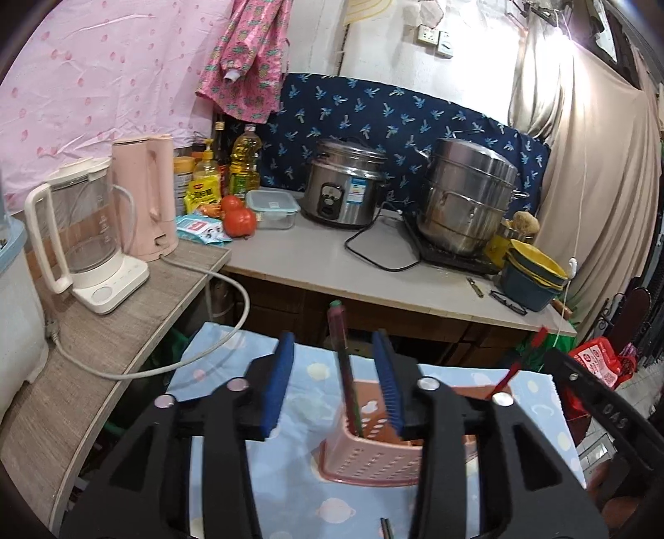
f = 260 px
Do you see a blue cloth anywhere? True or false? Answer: true
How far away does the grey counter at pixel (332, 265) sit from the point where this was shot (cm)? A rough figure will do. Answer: 60 cm
